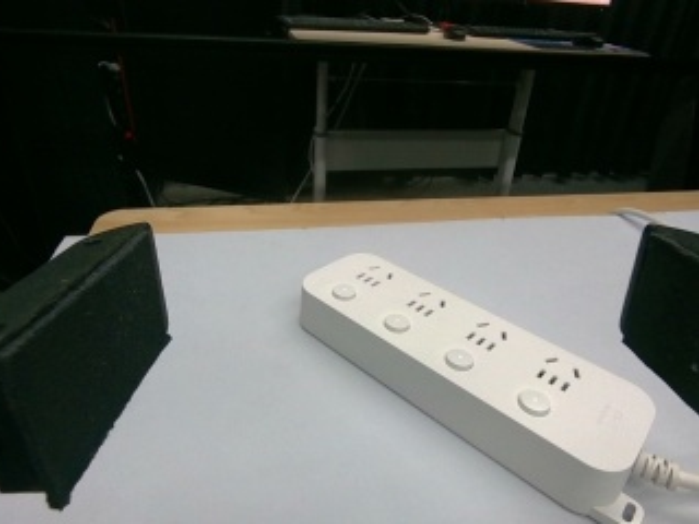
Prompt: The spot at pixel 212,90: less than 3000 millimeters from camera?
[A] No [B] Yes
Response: B

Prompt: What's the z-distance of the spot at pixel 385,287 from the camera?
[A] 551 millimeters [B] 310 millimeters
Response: B

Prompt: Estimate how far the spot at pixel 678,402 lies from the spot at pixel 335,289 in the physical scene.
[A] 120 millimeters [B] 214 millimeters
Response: B

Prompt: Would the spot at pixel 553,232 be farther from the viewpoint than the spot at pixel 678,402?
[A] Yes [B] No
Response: A

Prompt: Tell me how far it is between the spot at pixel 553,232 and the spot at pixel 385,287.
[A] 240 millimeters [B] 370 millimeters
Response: A

